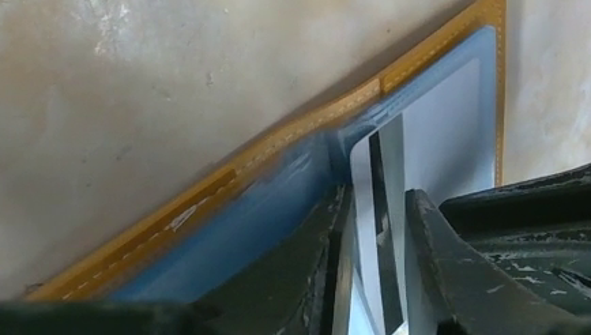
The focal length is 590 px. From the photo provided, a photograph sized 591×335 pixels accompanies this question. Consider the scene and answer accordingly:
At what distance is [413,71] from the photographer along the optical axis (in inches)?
6.27

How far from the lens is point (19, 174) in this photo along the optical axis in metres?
0.104

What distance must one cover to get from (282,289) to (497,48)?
13.4 cm

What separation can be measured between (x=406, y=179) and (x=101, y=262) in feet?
0.273

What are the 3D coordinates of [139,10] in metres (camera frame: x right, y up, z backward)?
(-0.027, 0.028, -0.106)

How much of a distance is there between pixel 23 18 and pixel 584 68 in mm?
225

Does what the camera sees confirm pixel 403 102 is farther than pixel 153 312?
Yes

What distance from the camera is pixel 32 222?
0.109m

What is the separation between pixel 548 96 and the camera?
22.7cm

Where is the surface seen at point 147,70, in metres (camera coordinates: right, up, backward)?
(-0.027, 0.018, -0.112)

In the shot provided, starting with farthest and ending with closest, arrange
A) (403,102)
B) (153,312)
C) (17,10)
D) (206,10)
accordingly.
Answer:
(403,102) > (206,10) > (17,10) > (153,312)

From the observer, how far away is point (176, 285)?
131mm

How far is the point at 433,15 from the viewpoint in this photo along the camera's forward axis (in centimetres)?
16.0

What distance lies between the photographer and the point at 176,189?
126mm

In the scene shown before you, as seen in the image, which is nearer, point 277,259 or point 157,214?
point 277,259

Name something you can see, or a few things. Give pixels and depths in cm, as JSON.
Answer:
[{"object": "silvery-grey credit card", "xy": [443, 135], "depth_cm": 17.2}]

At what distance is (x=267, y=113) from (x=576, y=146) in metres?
0.194

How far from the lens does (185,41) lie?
11.4 centimetres
